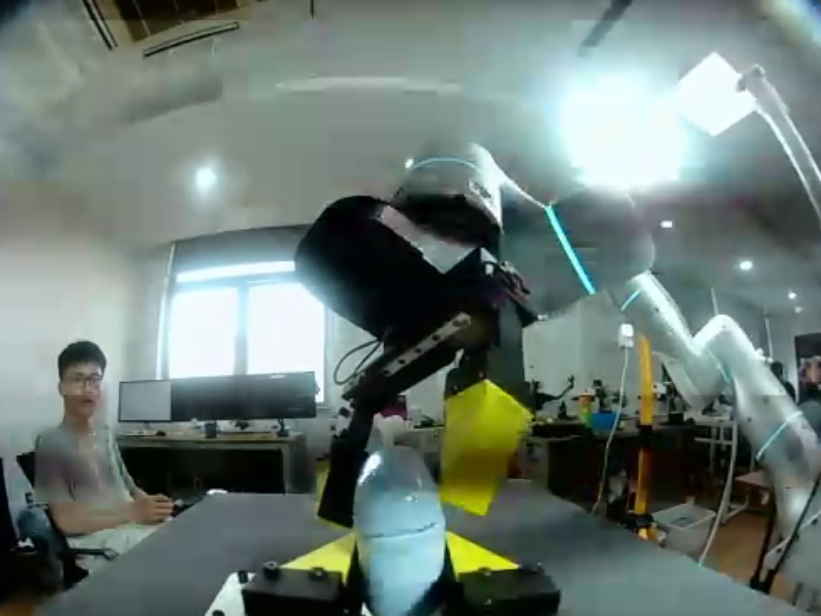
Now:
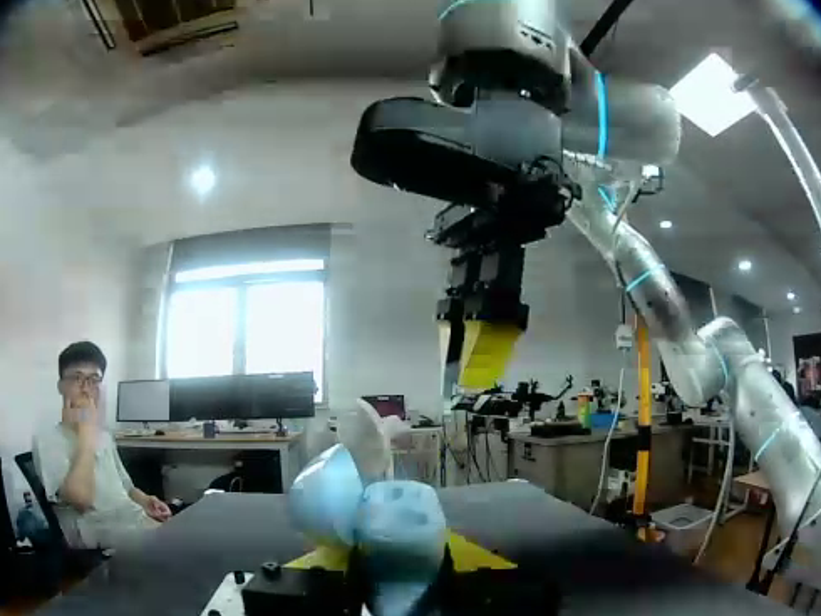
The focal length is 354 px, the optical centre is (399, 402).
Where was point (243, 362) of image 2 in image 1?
[245, 362]
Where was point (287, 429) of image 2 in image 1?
[289, 429]
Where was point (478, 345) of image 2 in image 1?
moved
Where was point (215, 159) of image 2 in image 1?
[216, 162]
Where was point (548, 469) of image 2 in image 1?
[550, 469]
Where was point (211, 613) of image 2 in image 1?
[216, 613]
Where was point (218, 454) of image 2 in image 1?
[220, 454]
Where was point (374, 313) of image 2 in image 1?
hidden
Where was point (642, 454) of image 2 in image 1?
[644, 454]
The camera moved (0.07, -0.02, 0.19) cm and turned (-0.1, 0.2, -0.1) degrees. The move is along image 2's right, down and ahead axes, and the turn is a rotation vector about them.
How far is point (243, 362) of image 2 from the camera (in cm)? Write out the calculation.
In image 1: (245, 362)
Lens distortion: too large to triangulate
Depth: about 267.1 cm
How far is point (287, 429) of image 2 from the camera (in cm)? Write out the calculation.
In image 1: (289, 429)
Lens distortion: small
Corrected for the turn = (289, 429) rotated by (0.1, -0.2, 0.1) degrees = (288, 428)
Shift in x = 288 - 287 = 1 px, too small to triangulate
Depth: about 229.0 cm
